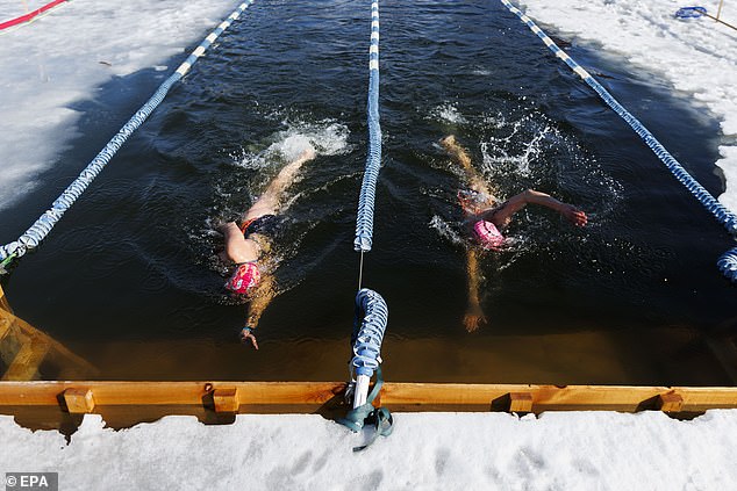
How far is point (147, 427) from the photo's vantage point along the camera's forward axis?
2896mm

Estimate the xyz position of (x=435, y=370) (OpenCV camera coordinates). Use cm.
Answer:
(48, 89, 370)

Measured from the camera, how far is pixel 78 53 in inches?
353

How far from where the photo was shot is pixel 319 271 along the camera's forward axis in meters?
4.67

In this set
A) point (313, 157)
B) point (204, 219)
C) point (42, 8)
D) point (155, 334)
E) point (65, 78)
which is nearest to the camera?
point (155, 334)

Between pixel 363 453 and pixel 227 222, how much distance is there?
311 centimetres

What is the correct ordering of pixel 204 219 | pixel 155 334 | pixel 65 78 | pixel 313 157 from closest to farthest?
pixel 155 334
pixel 204 219
pixel 313 157
pixel 65 78

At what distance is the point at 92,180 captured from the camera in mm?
5625

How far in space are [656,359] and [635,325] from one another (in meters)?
0.36

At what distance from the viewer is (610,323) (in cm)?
413

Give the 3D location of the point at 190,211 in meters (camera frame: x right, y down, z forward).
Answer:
(-1.82, -0.34, 5.31)

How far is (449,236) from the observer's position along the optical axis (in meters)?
5.06

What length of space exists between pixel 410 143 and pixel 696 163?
336 cm

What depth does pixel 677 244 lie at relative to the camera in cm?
493

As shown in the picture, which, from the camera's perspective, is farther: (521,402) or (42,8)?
(42,8)

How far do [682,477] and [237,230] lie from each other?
12.1 feet

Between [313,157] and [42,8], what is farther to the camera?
[42,8]

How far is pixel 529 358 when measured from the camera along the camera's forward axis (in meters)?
3.79

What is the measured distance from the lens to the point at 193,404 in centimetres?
298

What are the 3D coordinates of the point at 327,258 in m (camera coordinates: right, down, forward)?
(-0.38, 0.12, 4.82)

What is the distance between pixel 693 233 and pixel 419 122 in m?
3.51

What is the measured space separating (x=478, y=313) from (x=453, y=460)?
1.68m

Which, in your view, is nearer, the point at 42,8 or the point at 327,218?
the point at 327,218
